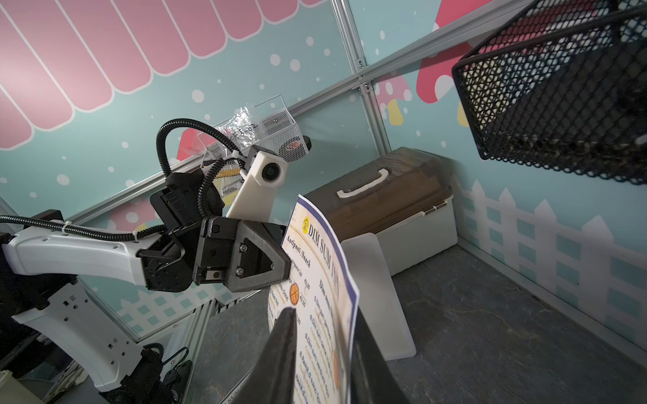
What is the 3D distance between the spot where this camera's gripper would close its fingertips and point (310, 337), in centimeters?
3.7

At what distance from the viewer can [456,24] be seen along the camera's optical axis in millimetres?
320

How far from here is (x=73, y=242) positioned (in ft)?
1.028

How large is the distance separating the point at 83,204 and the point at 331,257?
0.829 m

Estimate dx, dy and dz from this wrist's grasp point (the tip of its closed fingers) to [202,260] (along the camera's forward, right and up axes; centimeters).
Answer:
(12.7, -11.4, -0.8)

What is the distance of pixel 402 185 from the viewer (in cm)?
47.8

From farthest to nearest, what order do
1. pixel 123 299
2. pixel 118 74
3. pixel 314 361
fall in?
pixel 123 299 → pixel 118 74 → pixel 314 361

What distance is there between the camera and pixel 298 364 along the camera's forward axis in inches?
5.27

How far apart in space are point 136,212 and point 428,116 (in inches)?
32.19

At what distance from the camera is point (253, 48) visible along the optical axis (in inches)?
24.01

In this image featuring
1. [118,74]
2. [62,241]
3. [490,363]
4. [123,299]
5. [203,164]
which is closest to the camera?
[62,241]

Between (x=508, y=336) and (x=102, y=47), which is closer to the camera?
(x=508, y=336)

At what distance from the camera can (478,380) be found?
330mm

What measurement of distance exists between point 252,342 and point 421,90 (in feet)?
2.231

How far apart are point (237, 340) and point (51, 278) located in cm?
38.6

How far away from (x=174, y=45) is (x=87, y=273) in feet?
1.721

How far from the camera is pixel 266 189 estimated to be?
0.254 m

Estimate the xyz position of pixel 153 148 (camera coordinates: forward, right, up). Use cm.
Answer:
(62.2, -45.2, 12.0)

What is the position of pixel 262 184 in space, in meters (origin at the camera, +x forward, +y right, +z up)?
(0.243, -0.060, 0.011)

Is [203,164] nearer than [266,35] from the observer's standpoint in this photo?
Yes

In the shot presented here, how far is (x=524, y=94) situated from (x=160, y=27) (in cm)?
74.2

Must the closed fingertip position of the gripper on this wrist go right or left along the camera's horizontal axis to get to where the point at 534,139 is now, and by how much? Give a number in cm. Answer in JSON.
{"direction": "right", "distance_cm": 14.5}

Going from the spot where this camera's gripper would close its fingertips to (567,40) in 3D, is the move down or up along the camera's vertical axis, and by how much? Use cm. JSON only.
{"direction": "up", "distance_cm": 12.3}

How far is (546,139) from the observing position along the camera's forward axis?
0.146m

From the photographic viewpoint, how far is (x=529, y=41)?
12.6cm

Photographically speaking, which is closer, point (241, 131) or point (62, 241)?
point (62, 241)

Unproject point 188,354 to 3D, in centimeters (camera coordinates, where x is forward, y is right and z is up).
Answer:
(60.7, -34.7, -39.8)
